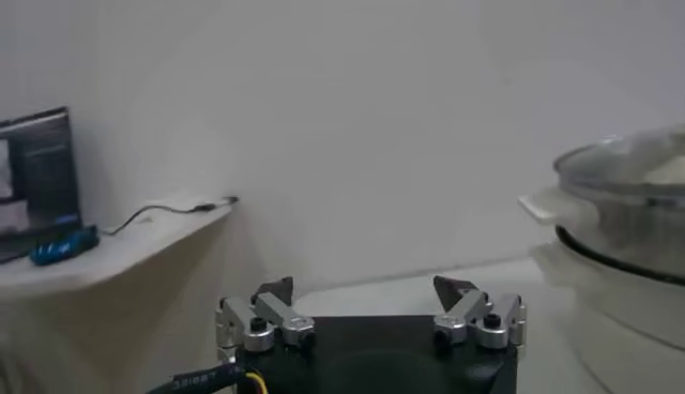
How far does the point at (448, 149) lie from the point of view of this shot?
64.7 cm

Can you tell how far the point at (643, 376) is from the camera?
28.5 cm

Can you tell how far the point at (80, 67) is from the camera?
71.3 cm

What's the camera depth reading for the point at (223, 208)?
68.2 cm

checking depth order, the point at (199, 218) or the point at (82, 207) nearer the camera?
The point at (199, 218)

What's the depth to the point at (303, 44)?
64.3 cm

